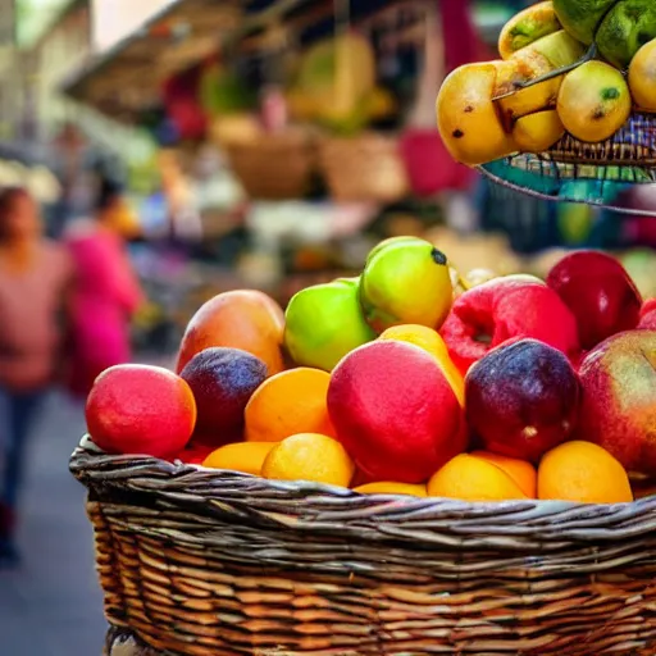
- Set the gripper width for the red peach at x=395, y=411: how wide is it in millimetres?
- About 78 millimeters
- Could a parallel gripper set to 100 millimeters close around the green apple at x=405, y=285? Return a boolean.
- True
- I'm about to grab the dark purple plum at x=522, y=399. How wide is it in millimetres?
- About 64 millimeters
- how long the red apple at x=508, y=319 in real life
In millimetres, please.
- About 76 millimeters
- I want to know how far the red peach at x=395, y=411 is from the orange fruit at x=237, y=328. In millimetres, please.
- About 193 millimeters
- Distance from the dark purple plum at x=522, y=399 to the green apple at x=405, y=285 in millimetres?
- About 156 millimeters
